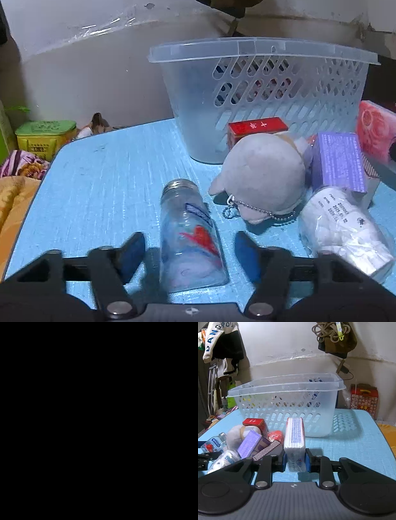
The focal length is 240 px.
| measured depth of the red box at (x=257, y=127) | 217 millimeters |
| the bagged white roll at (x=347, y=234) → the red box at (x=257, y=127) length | 132 millimeters |
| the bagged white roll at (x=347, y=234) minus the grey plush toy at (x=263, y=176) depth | -53 millimeters |
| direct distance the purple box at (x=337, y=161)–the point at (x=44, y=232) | 263 millimeters |
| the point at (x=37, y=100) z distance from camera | 884 millimeters |
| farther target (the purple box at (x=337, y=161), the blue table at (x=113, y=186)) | the blue table |
